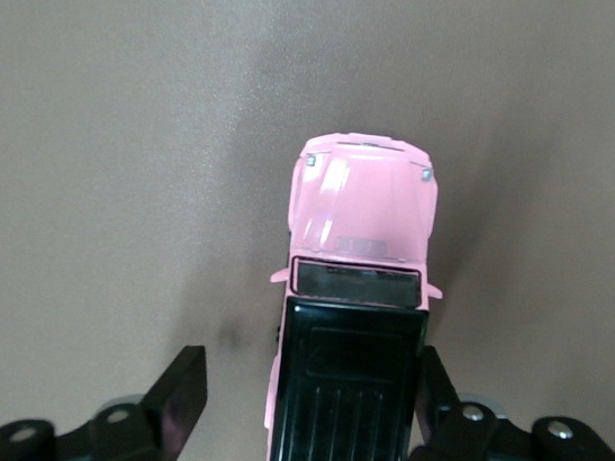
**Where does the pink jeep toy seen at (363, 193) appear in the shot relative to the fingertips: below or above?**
above

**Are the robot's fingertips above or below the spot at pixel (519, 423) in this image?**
above

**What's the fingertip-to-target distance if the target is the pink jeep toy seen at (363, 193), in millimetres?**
roughly 72 mm

